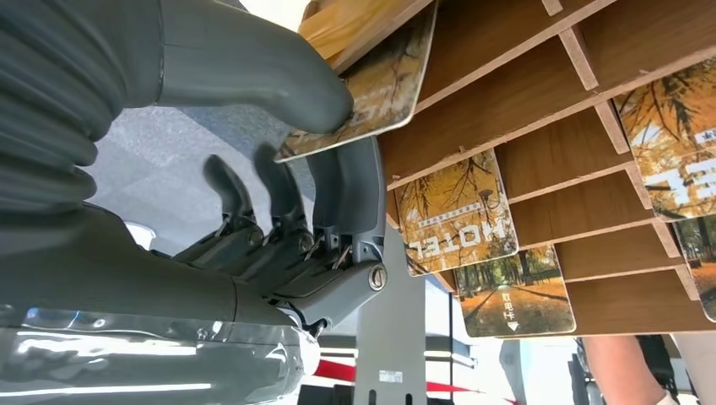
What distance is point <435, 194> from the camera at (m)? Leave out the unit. 0.179
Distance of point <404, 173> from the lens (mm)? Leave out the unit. 168
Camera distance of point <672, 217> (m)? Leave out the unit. 0.122
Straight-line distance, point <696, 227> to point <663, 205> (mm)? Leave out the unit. 50
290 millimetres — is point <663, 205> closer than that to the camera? yes
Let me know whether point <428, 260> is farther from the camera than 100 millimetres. yes
